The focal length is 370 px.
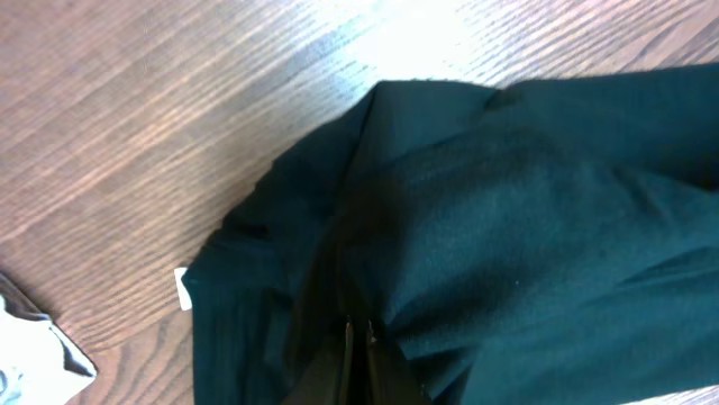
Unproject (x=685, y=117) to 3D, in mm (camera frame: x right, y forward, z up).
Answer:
(184, 204, 49)

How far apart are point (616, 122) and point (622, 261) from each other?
7.8 cm

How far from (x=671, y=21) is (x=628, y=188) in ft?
0.315

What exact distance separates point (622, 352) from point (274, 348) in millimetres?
215

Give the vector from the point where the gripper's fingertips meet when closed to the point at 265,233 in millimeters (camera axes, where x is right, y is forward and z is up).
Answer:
(-53, 112, 17)

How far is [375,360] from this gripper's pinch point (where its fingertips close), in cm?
2.8

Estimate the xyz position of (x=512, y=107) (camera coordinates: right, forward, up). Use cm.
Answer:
(8.5, 20.2, 5.4)

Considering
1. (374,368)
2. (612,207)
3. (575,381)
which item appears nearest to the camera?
(374,368)

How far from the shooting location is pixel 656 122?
20.3 centimetres

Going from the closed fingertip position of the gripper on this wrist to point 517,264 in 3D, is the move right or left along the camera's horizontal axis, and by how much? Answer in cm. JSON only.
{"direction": "right", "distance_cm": 8.6}

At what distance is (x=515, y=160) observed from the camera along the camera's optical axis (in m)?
0.196

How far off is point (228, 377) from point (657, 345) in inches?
10.56

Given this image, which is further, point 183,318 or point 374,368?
point 183,318

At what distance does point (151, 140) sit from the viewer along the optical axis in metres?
0.208

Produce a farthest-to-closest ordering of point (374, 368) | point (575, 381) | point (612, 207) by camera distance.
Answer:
point (575, 381)
point (612, 207)
point (374, 368)

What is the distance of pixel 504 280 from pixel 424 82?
11.8 cm

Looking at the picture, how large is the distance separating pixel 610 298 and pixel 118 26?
1.048 ft

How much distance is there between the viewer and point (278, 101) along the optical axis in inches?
8.10

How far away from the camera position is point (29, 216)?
0.215 meters

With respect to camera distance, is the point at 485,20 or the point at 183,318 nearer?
the point at 485,20

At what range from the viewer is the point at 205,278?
0.214 meters

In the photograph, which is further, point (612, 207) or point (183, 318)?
point (183, 318)

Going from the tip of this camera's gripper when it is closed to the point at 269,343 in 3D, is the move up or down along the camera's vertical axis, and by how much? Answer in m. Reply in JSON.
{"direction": "down", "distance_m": 0.051}

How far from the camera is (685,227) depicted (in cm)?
19.7

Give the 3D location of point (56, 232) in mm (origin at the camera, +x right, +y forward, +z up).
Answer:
(-183, 217, -17)

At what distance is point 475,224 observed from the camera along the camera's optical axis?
194 mm

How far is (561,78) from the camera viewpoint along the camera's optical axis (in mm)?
206
